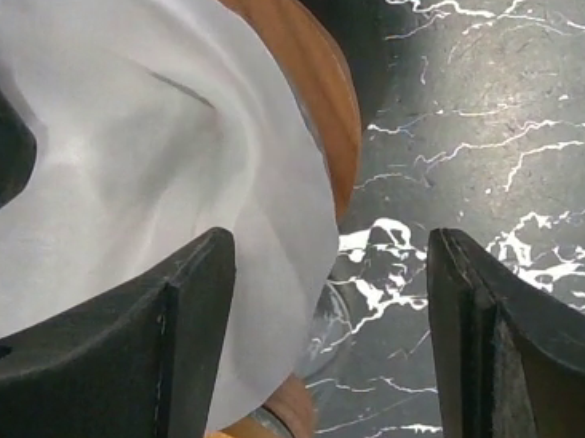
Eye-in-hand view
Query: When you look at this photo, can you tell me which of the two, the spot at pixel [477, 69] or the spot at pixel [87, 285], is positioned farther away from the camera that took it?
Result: The spot at pixel [477, 69].
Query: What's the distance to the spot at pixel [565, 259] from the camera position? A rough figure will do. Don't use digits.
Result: Thirty-two centimetres.
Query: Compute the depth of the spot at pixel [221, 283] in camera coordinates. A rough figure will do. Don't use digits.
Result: Thirteen centimetres.
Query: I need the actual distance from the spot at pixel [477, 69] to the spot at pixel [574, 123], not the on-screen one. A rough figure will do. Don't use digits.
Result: Six centimetres.
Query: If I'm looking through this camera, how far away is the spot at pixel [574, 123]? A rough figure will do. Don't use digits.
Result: Twenty-nine centimetres.
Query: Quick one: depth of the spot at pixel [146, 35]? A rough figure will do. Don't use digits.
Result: Fifteen centimetres.
